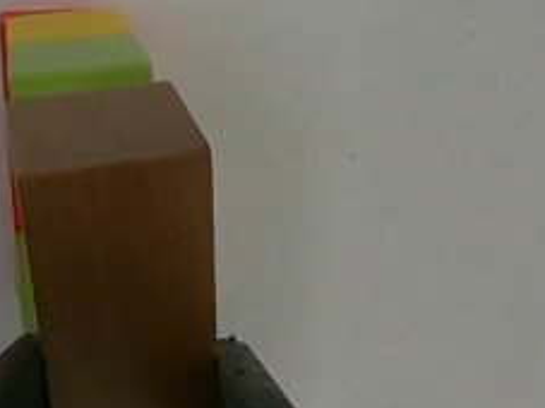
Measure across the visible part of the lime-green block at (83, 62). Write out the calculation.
Actual size ≈ 2.5 cm
Endpoints: (10, 72), (148, 55)
Size in the image = √((148 − 10)² + (72 − 55)²) = 139 px
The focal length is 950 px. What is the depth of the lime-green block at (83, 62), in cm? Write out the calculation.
Distance = focal length × actual size ÷ size in the image = 950 × 2.5 ÷ 139 = 17.1 cm
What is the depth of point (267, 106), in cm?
23.4
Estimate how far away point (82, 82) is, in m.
0.16
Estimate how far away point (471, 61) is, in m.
0.24
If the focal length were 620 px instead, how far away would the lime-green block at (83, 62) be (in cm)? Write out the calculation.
Distance = focal length × actual size ÷ size in the image = 620 × 2.5 ÷ 139 = 11.2 cm
